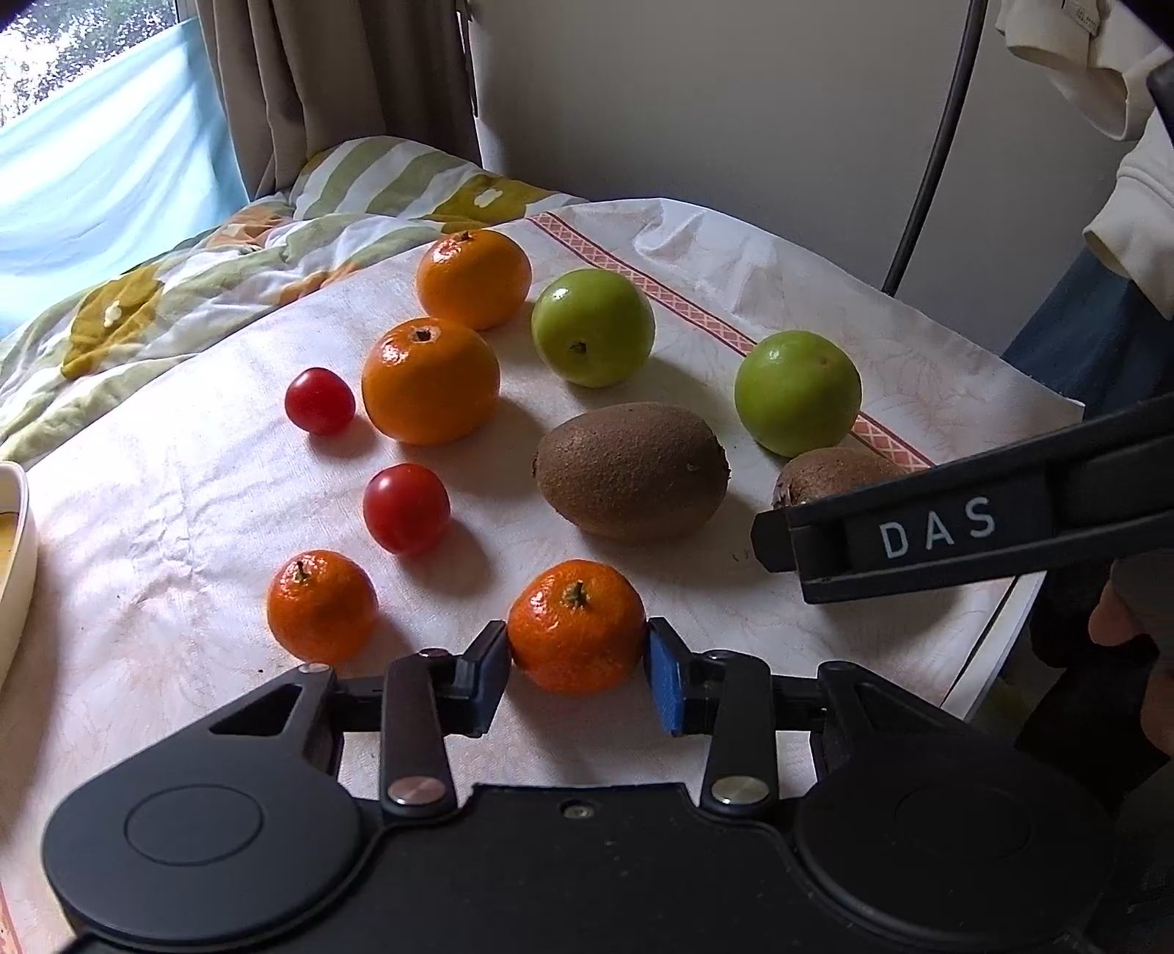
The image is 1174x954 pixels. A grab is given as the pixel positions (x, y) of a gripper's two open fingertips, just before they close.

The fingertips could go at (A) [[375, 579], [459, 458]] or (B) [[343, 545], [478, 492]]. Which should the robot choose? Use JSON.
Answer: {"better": "B", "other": "blocked"}

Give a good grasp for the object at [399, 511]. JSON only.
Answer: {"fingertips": [[361, 492], [470, 560]]}

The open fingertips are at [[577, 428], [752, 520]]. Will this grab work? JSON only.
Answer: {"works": true}

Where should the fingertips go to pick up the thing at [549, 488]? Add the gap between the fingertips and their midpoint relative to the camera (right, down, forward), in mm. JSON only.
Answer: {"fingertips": [[525, 454], [748, 511]], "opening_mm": 87, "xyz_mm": [21, -10, 202]}

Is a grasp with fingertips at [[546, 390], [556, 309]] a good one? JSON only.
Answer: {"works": true}

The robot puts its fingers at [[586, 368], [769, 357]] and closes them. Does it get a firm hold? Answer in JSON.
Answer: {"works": false, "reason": "finger_hits_object"}

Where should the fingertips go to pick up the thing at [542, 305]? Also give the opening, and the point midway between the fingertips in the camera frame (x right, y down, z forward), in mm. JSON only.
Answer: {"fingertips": [[502, 360], [679, 333]], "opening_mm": 85, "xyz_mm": [7, -75, 242]}

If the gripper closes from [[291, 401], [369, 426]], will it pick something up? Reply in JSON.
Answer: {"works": false, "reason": "blocked"}

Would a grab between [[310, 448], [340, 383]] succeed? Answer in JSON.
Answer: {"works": true}

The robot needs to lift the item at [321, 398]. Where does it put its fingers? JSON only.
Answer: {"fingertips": [[299, 458], [344, 375]]}

